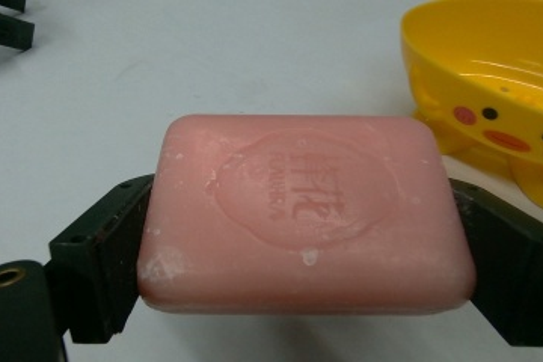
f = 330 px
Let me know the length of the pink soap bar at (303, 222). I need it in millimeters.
72mm.

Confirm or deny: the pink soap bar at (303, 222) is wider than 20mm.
Yes.

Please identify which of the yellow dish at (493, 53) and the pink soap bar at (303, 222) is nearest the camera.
The pink soap bar.

